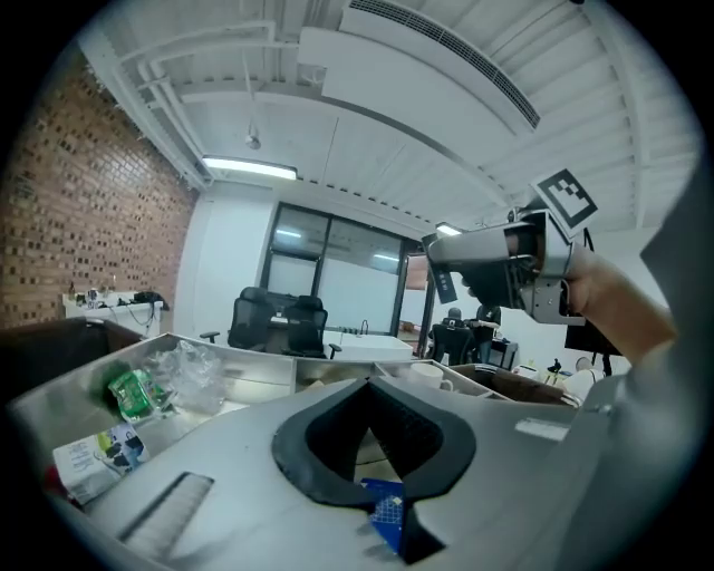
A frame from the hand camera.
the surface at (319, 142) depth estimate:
1563mm
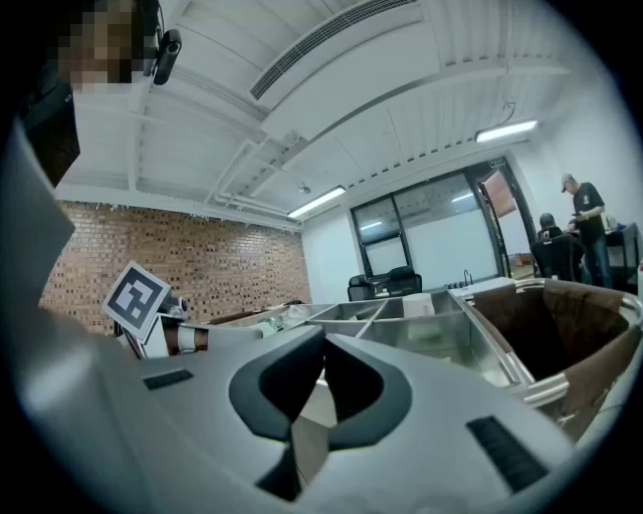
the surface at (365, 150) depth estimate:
1942mm
